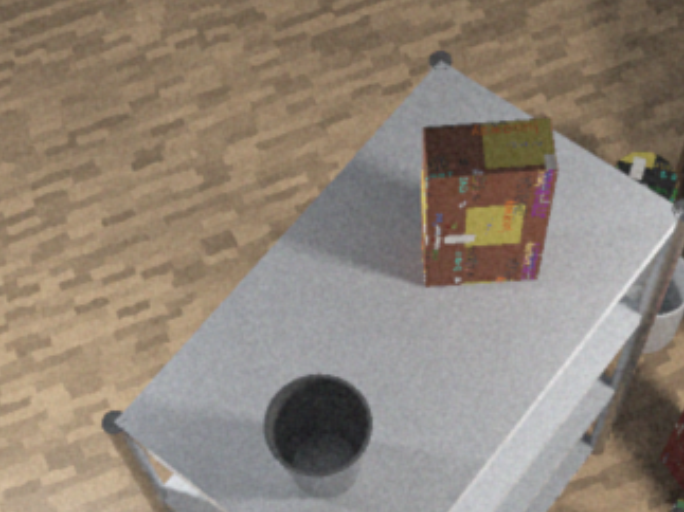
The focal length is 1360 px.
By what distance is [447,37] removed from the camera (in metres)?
1.837

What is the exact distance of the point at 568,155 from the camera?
3.587ft

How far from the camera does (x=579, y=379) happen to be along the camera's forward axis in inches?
47.19

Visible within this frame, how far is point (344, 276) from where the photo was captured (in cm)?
105.4

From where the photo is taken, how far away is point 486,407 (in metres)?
0.999

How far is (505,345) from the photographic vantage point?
3.348ft

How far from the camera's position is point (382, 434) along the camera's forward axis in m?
0.993

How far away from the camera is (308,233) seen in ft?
3.517

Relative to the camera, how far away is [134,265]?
67.01 inches
